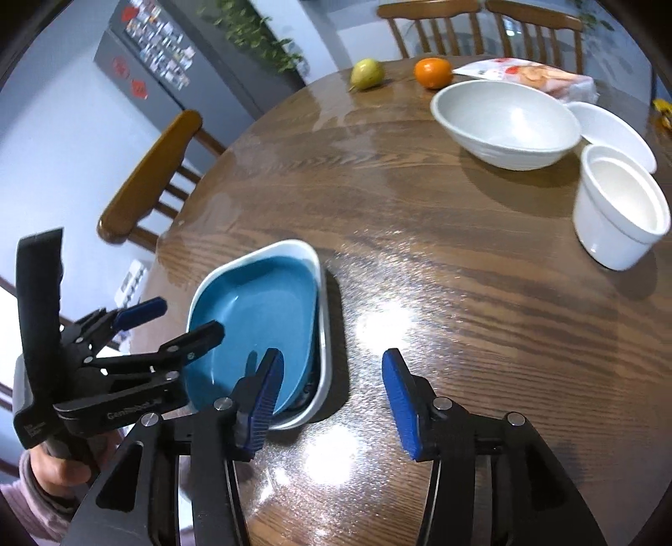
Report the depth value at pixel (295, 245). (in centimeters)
20.3 centimetres

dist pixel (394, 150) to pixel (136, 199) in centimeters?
52.1 centimetres

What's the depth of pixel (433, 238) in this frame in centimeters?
18.9 centimetres

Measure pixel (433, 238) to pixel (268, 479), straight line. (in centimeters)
22.8 centimetres

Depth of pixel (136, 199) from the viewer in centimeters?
41.7 centimetres

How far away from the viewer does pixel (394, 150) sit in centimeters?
25.5 centimetres

